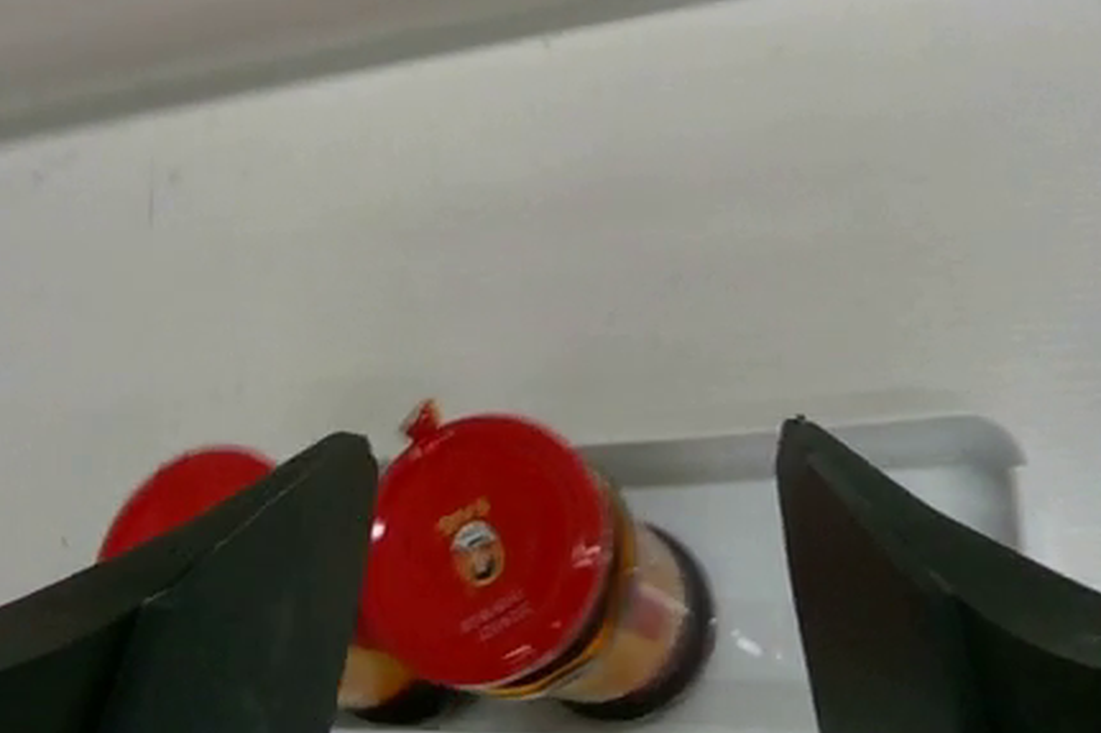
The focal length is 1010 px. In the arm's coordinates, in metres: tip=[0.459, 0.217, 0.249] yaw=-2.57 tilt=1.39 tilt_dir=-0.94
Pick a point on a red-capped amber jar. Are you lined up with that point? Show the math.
Red-capped amber jar: at (514, 581)
Going straight down, the gripper lands at: (806, 686)
Offset right in the picture ≈ -0.046 m
Offset up in the picture ≈ 0.006 m
Picture right, in the arm's axes = (cos(yaw), sin(yaw)) = (cos(-2.57), sin(-2.57)) = (-0.841, -0.541)
Picture up, in the arm's axes = (-sin(yaw), cos(yaw)) = (0.541, -0.841)
Move = offset right × picture right + offset up × picture up = -0.046 × (-0.841, -0.541) + 0.006 × (0.541, -0.841) = (0.042, 0.020) m
New position = tip + move = (0.459, 0.217) + (0.042, 0.020) = (0.501, 0.237) m
Distance to move = √(0.042² + 0.020²) = 0.047 m
Lined up (within 0.02 m)? 0.047 ≥ 0.02, so no
